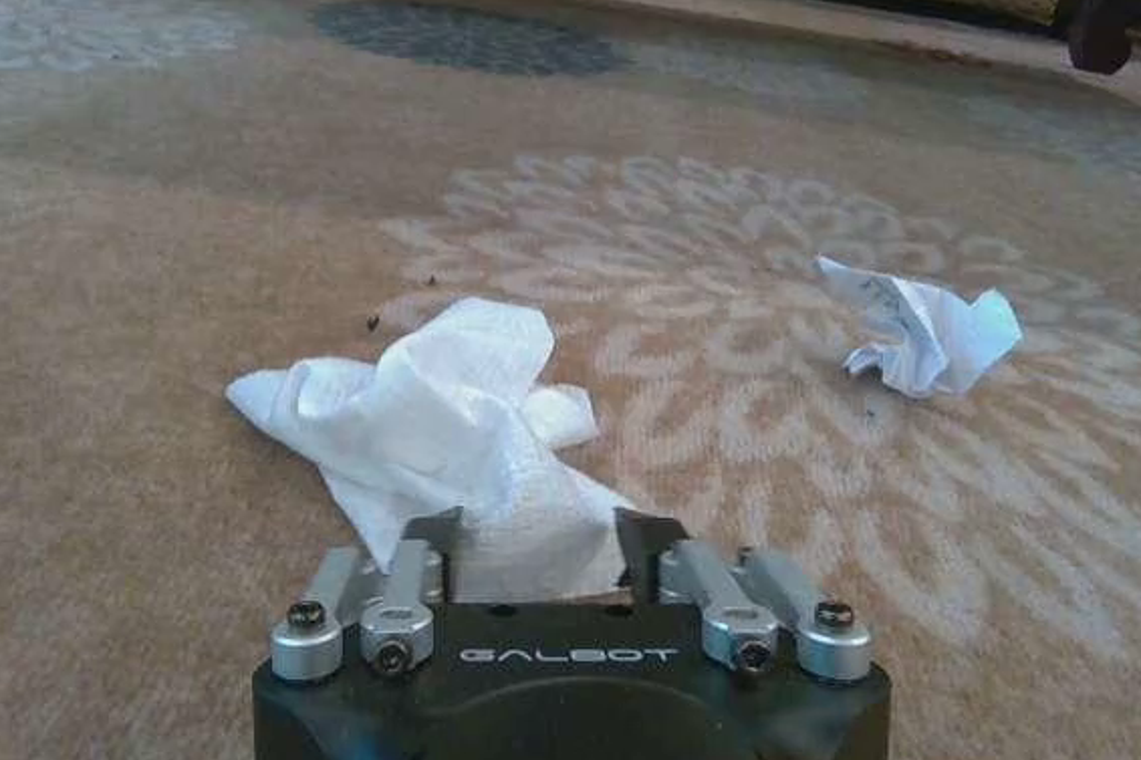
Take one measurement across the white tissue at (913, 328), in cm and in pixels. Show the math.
True span ≈ 5.0 cm
Opposite edges: (901, 390), (922, 283)
Apparent span = √((922 − 901)² + (390 − 283)²) = 109 px
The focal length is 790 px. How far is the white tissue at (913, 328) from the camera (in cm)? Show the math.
Distance from the camera = focal length × true span ÷ apparent span = 790 × 5.0 ÷ 109 = 36.2 cm
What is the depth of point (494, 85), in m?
0.730
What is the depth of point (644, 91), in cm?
78.5
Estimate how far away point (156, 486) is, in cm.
24.4
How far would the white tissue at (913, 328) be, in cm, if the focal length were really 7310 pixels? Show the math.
Distance from the camera = focal length × true span ÷ apparent span = 7310 × 5.0 ÷ 109 = 335.3 cm
